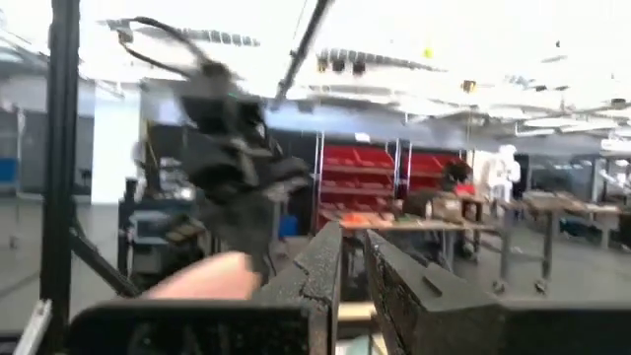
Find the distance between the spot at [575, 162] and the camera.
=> about 496.1 cm
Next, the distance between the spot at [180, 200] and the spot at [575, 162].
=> about 570.3 cm
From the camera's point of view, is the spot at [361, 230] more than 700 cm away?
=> no
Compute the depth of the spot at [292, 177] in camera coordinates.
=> about 36.2 cm
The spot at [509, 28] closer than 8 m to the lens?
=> yes
